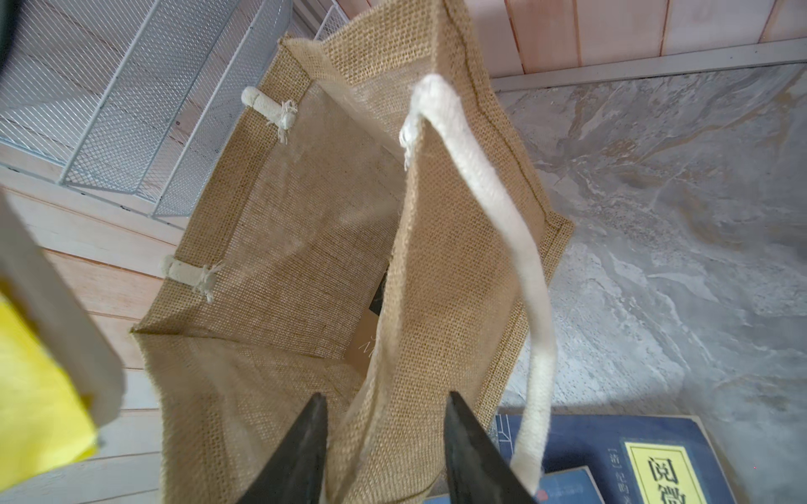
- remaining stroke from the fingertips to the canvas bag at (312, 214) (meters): 0.179
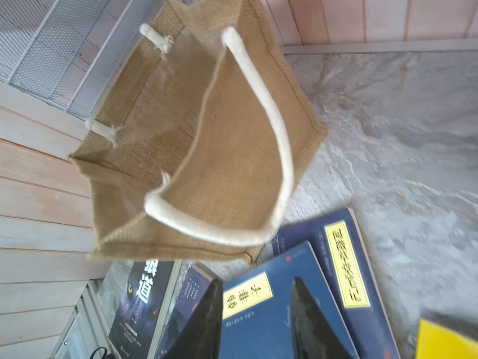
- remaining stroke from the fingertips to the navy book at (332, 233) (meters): 0.156
